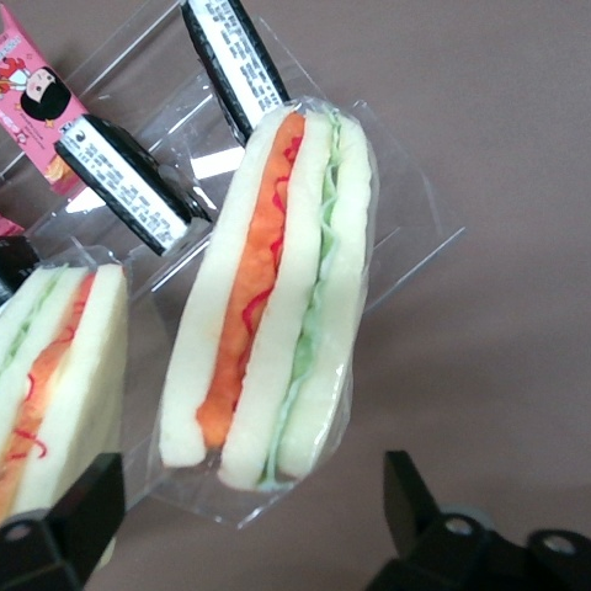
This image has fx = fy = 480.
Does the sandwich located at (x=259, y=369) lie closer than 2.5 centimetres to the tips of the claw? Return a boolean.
false
